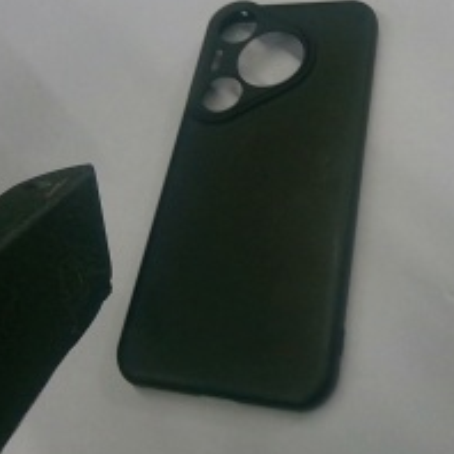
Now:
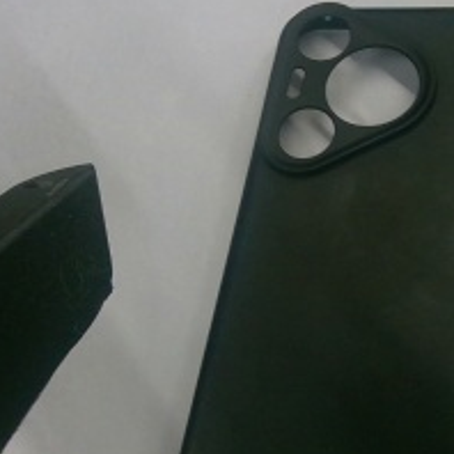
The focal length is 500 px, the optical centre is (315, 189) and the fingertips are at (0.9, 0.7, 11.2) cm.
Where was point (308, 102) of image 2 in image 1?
[224, 72]
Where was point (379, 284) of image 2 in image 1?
[269, 193]
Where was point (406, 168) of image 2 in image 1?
[292, 113]
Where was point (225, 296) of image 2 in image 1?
[159, 215]
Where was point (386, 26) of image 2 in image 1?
[282, 15]
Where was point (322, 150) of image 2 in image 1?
[232, 104]
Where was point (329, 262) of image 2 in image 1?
[234, 181]
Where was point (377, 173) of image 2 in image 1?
[271, 117]
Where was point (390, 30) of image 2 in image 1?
[285, 18]
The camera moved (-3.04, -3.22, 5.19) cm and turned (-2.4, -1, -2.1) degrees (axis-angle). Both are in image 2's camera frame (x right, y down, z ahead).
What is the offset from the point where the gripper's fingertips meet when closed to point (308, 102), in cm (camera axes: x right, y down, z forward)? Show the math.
In image 1: (224, 72)
Lens distortion: small
Corrected for the turn = (224, 72) rotated by (2.4, 1, 2.1) degrees = (237, 47)
Shift in x = 237 − 308 = -71 px
Pixels from centre = 237 − 315 = -78 px
Depth = (focal length × move right − pixels from centre × move ahead) ÷ shift = (500 × (-3.04) − (-78) × 5.19) ÷ (-71) = (-1520 − (-404.82)) ÷ (-71) = -1115.18 ÷ (-71) = 15.7 cm
Right of the camera = (x − centre x) × depth ÷ focal length = (308 − 315) × 15.7 ÷ 500 = -0.2 cm
Down from the camera = (y − centre y) × depth ÷ focal length = (102 − 189) × 15.7 ÷ 500 = -2.7 cm
From the fingertips = (right, down, depth) − fingertips = (-0.2, -2.7, 15.7) − (0.9, 0.7, 11.2) = (-1.1, -3.4, 4.5) cm
Would the fingertips close on that exact spot? no
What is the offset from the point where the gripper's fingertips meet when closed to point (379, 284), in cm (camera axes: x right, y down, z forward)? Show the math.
In image 1: (269, 193)
Lens distortion: small
Corrected for the turn = (269, 193) rotated by (2.4, 1, 2.1) degrees = (278, 171)
Shift in y = 171 − 284 = -113 px
Pixels from centre = 171 − 189 = -18 px
Depth = (focal length × move down − pixels from centre × move ahead) ÷ shift = (500 × (-3.22) − (-18) × 5.19) ÷ (-113) = (-1610 − (-93.42)) ÷ (-113) = -1516.58 ÷ (-113) = 13.4 cm
Right of the camera = (x − centre x) × depth ÷ focal length = (379 − 315) × 13.4 ÷ 500 = 1.7 cm
Down from the camera = (y − centre y) × depth ÷ focal length = (284 − 189) × 13.4 ÷ 500 = 2.5 cm
From the fingertips = (right, down, depth) − fingertips = (1.7, 2.5, 13.4) − (0.9, 0.7, 11.2) = (0.8, 1.8, 2.2) cm
Would the fingertips close on that exact spot? no
